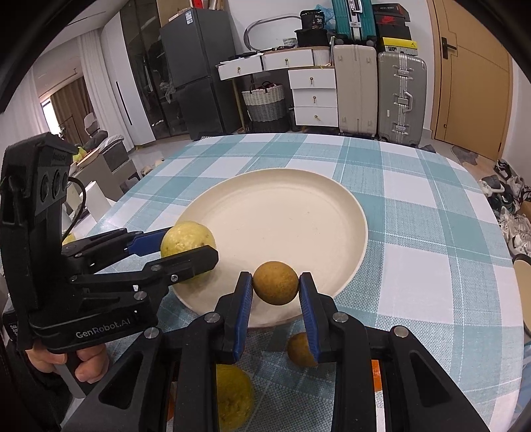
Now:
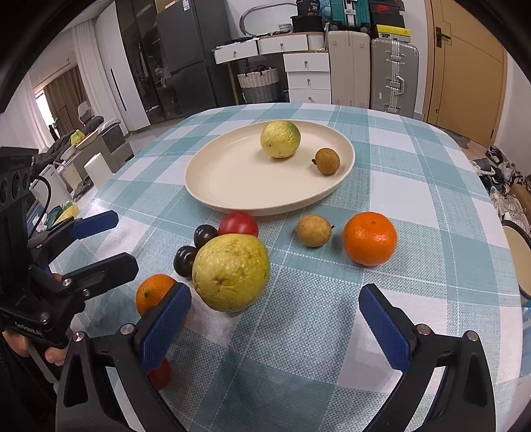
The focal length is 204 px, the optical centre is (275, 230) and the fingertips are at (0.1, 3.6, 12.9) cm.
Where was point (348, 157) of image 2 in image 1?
[360, 232]
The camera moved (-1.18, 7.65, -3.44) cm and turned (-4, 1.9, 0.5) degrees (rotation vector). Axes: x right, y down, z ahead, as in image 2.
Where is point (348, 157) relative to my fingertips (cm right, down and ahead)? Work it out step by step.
In image 1: (360, 232)
Lens distortion: too large to triangulate
Depth by eye ~ 21.8 cm
Right of the camera ~ 8.7 cm
Down from the camera ~ -8.5 cm
Offset = (right, down, depth) - fingertips = (8.7, -8.5, 21.8) - (0.1, 3.6, 12.9) = (8.6, -12.1, 8.9) cm
Would closing now pinch that exact spot? no
